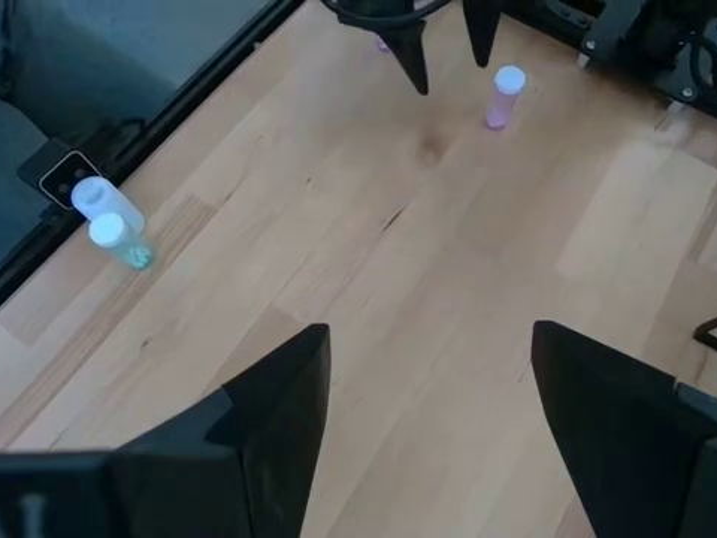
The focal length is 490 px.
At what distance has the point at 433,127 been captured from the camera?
481mm

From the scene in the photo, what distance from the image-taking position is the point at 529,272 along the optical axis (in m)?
0.421

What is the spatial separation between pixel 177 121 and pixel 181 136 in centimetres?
2.0

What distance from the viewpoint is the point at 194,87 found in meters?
0.506

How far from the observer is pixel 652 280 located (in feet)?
1.359

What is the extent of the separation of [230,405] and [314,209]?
1.285 ft

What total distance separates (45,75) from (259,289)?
723mm

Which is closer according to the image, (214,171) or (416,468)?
(416,468)

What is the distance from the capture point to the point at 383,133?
48.1cm

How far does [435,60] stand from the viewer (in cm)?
51.3

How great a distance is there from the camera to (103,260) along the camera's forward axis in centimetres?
44.2

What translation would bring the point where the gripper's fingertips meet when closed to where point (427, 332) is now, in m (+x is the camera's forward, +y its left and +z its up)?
(0.297, -0.041, -0.036)

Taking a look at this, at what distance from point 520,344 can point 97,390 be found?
34.7cm

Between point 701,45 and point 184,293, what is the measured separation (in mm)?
539

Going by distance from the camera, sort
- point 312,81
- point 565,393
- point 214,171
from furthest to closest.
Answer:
point 312,81, point 214,171, point 565,393

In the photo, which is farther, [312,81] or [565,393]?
[312,81]

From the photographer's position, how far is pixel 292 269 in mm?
431

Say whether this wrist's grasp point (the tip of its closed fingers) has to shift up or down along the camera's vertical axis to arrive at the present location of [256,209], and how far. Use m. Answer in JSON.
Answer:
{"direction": "up", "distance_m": 0.073}

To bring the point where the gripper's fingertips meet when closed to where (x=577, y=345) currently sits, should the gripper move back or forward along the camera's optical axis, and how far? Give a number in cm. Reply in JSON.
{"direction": "back", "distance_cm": 1.9}

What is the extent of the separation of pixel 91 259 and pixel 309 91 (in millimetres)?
263

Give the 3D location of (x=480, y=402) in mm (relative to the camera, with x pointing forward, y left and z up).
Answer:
(383, -98, -108)

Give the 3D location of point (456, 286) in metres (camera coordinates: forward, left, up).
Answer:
(0.420, -0.086, -0.015)

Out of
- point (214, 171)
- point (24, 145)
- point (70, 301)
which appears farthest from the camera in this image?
point (24, 145)

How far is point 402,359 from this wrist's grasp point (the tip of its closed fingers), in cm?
29.6

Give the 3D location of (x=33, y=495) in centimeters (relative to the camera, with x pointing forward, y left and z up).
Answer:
(3.6, 2.3, -1.6)

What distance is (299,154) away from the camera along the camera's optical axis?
476 mm

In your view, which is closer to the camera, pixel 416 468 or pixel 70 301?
pixel 416 468
